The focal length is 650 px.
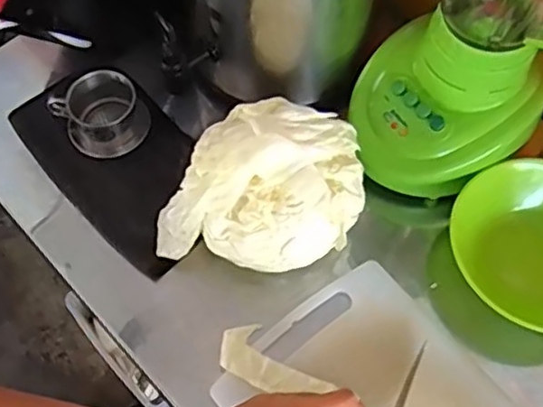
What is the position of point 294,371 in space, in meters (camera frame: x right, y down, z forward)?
(0.021, 0.156, 0.613)

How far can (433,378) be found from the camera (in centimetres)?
60.8

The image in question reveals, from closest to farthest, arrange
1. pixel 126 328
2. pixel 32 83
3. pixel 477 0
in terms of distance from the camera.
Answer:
1. pixel 477 0
2. pixel 126 328
3. pixel 32 83

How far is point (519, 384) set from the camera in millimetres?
623

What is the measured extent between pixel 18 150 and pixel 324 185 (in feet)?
1.20

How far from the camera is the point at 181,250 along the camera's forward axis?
2.125ft

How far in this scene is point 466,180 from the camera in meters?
0.66

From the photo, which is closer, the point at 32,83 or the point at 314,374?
the point at 314,374

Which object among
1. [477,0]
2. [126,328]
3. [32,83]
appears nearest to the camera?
[477,0]

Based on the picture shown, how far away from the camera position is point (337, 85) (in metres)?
0.72

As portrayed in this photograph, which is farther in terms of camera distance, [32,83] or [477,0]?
[32,83]

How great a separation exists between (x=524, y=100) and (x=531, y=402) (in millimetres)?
282

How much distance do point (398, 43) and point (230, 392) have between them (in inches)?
15.41

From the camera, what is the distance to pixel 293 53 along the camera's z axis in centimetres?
69.6

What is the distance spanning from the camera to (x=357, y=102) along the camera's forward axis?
699 millimetres

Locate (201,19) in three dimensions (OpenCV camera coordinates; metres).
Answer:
(-0.074, -0.194, 0.679)

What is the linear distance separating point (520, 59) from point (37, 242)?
51.7 cm

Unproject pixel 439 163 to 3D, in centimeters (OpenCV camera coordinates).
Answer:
(16.5, -3.9, 65.3)

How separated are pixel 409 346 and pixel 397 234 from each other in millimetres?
307

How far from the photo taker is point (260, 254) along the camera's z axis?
23.74 inches

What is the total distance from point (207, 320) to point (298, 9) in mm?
329

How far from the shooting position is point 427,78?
68.0 centimetres

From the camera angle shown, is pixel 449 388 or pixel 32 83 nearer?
pixel 449 388
